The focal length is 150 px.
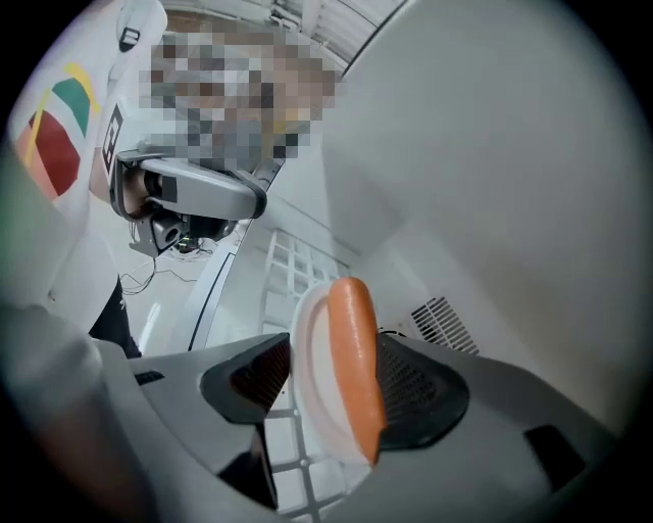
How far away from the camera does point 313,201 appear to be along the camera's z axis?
197 mm

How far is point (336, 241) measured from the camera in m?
0.24

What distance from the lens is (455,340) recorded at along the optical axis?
131 millimetres

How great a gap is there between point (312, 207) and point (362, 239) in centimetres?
9.1

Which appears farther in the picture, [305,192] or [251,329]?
[251,329]

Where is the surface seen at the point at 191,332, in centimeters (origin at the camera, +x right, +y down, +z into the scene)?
(-32.4, 17.0, 27.6)

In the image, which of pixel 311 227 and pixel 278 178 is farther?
pixel 311 227

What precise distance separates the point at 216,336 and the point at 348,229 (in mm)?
339

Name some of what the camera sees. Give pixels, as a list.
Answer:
- plate [310,393]

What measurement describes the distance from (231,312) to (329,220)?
0.975ft

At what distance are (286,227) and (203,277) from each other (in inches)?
14.79

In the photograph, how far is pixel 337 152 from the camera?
0.16m

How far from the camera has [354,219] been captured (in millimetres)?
215

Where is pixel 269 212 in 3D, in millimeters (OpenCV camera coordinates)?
(-78, -65, 197)

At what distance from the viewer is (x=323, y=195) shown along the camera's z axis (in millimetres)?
194

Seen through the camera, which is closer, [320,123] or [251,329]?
[320,123]

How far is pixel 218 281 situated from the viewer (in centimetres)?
41.6

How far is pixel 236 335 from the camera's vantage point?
29.5 centimetres
